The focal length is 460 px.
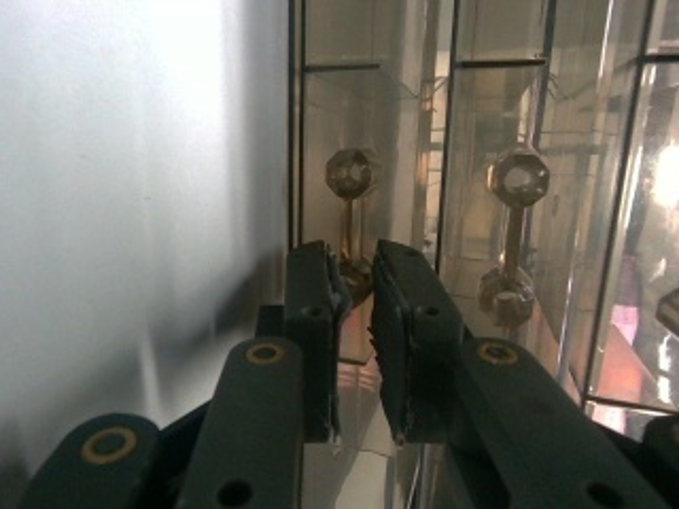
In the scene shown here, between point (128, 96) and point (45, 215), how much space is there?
0.021 meters

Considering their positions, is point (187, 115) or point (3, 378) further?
point (187, 115)

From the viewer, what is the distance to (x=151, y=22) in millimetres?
65

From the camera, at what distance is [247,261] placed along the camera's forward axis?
9.8 cm

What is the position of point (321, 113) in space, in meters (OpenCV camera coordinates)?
(-0.004, -0.029, 0.093)

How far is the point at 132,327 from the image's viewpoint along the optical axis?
0.069 m

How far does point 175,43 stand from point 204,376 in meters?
0.059

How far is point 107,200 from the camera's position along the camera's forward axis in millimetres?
61

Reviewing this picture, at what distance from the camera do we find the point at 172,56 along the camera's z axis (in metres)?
0.070

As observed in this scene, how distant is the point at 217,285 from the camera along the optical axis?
0.090 meters

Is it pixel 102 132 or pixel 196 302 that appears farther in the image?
pixel 196 302

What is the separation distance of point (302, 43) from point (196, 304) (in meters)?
0.067

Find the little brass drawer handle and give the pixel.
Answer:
(351,225)

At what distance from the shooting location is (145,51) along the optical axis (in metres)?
0.064

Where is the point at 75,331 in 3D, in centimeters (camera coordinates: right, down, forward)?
(-3.5, 1.0, 5.9)

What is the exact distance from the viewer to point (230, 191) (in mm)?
90
